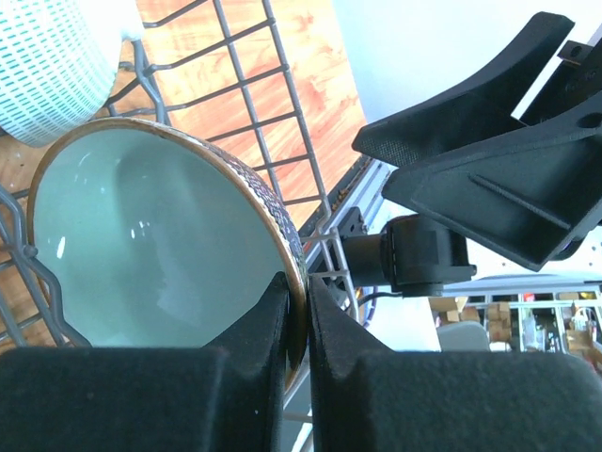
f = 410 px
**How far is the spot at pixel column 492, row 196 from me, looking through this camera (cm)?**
17.3 cm

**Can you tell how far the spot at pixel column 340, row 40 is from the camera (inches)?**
24.3 in

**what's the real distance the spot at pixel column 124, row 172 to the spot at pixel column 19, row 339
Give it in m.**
0.094 m

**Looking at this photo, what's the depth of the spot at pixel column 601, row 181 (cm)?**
16.3 cm

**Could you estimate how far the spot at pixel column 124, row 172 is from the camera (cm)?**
16.1 cm

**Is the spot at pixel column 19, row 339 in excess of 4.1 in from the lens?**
yes

